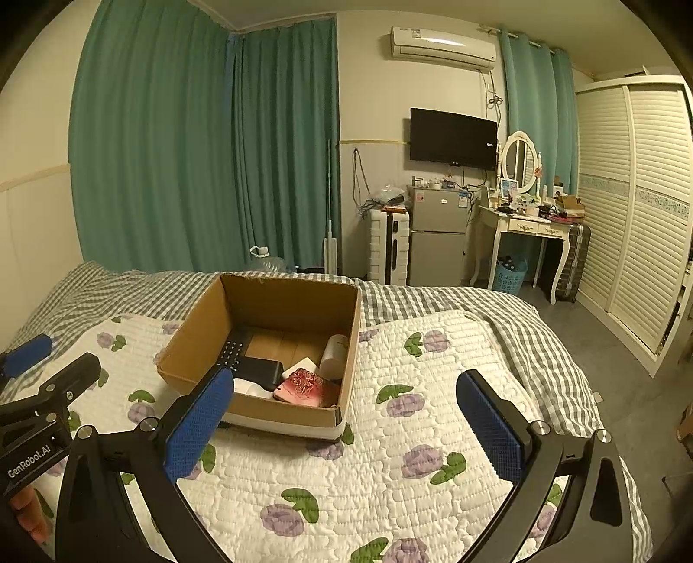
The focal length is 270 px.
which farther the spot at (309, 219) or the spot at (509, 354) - the spot at (309, 219)
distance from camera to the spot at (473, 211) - 193 cm
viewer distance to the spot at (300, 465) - 26 cm
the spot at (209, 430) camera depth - 8 cm
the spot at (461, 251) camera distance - 180 cm
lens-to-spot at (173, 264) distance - 135 cm
